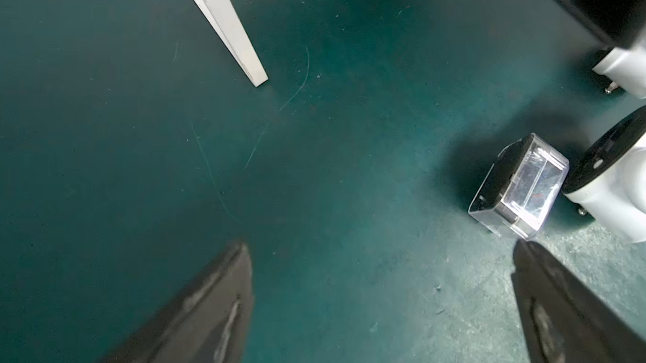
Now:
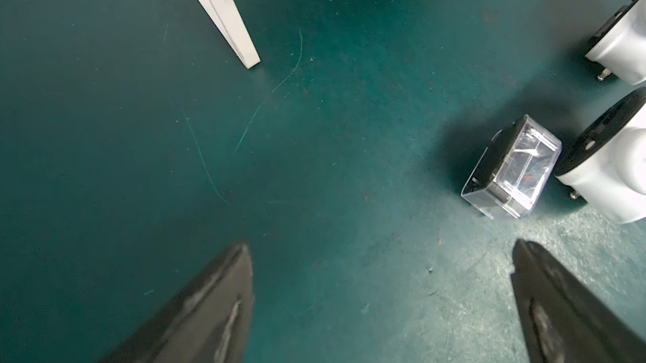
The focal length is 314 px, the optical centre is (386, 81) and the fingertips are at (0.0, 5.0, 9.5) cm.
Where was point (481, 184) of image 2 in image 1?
[488, 203]
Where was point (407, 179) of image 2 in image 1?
[414, 196]
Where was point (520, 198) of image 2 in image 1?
[528, 218]
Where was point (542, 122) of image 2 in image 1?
[549, 140]
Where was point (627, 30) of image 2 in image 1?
[635, 46]
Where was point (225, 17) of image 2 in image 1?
[233, 40]
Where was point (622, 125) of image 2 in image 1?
[630, 145]
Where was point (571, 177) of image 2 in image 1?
[579, 195]
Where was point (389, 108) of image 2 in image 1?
[395, 124]
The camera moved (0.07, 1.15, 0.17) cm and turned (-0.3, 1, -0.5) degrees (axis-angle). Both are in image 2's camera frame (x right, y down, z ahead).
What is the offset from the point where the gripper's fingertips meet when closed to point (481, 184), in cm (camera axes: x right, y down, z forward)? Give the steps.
In image 1: (488, 203)
Lens distortion: small
Corrected for the turn = (488, 203) rotated by (0.3, -1, 0.5) degrees = (481, 201)
Parallax in y = 201 - 184 = 17 px
Pixels from centre = 201 - 81 = 120 px
Depth = (focal length × move down - pixels from centre × move ahead) / parallax = (314 × 1.15 - 120 × 0.17) / 17 = (361.1 - 20.4) / 17 = 340.7 / 17 = 20.0 cm
Right of the camera ≈ 6.1 cm
Down from the camera ≈ 6.2 cm
From the fingertips = (right, down, depth) - fingertips = (6.1, 6.2, 20.0) - (0.0, 5.0, 9.5) = (6.1, 1.2, 10.5) cm
If I closed now, would that point be between the fingertips? no
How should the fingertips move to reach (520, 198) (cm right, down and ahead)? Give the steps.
In image 1: (528, 218)
Lens distortion: small
Corrected for the turn = (528, 218) rotated by (0.3, -1, 0.5) degrees = (520, 216)
Parallax in y = 216 - 198 = 18 px
Pixels from centre = 216 - 81 = 135 px
Depth = (focal length × move down - pixels from centre × move ahead) / parallax = (314 × 1.15 - 135 × 0.17) / 18 = (361.1 - 22.95) / 18 = 338.15 / 18 = 18.8 cm
Right of the camera ≈ 8.1 cm
Down from the camera ≈ 6.6 cm
From the fingertips = (right, down, depth) - fingertips = (8.1, 6.6, 18.8) - (0.0, 5.0, 9.5) = (8.1, 1.6, 9.3) cm
If I closed now, would that point be between the fingertips? no
